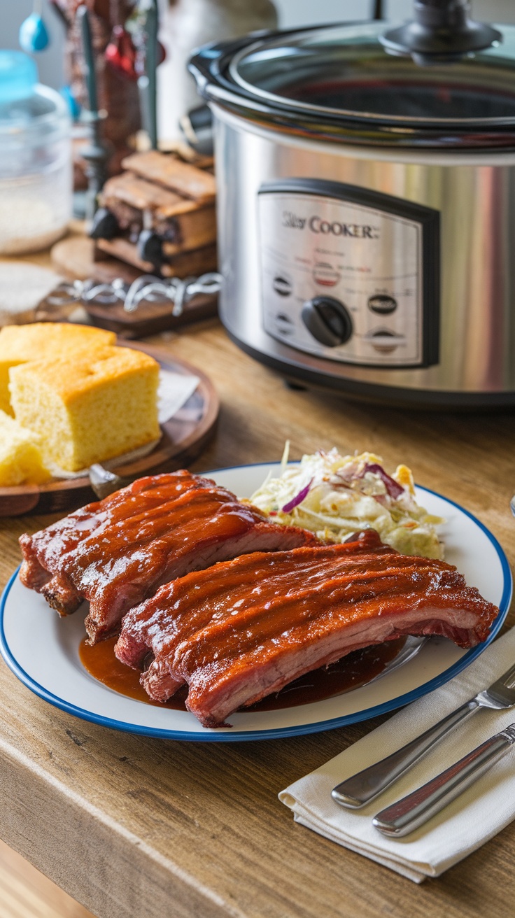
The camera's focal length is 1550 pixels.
Estimate depth: the cooker control panel. Answer in millimeters. About 994 millimetres.
From the camera, how far is the cornbread slice seen at (88,404)? Answer in millimeters. About 999 millimetres.
please estimate depth for the spot at pixel (358,294)
Answer in millimeters. About 998 millimetres.
How far from the camera would you say the shredded cabbage is? Answer in millimeters. About 937 millimetres.
The spot at pixel (211,645) or the spot at pixel (106,55): which one is farther away from the camera? The spot at pixel (106,55).
What depth does the camera see the spot at pixel (447,227) at? Answer in millimeters. About 969 millimetres.
How far apart are the cooker control panel seen at (350,273) and the cornbread slice seen at (88,404) in real space, point to point? Answer in millimeters. About 188 millimetres.
